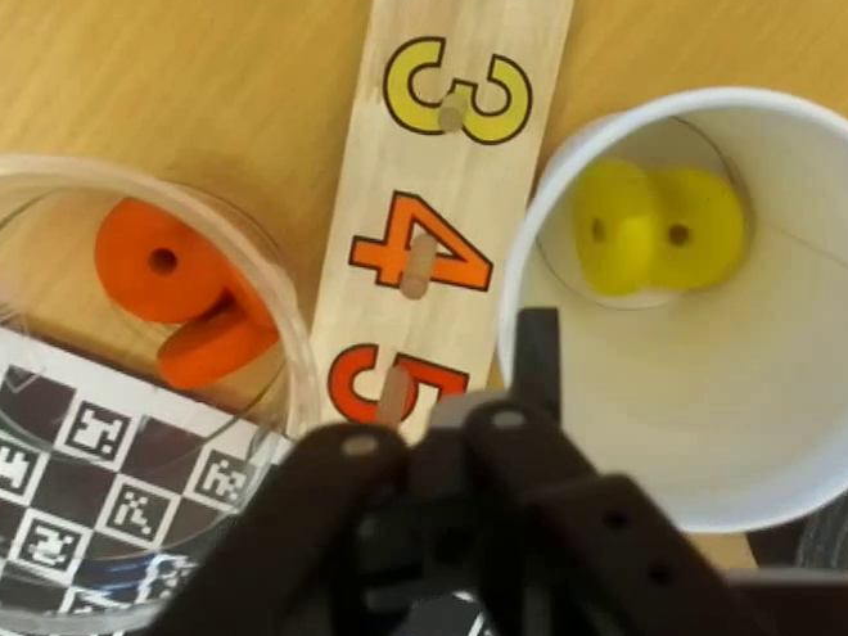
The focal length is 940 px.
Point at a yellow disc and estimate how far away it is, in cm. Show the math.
Position in the image: (616, 201)
Edges: (616, 159), (616, 294)
Apparent size = 294 - 159 = 135 px
Physical size: about 3.7 cm
Depth = focal length * physical size / apparent size = 940 * 3.7 / 135 = 25.8 cm
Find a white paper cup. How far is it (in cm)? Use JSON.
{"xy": [713, 374], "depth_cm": 24.2}
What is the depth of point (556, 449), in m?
0.116
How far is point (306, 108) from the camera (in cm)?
27.0
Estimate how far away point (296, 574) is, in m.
0.093
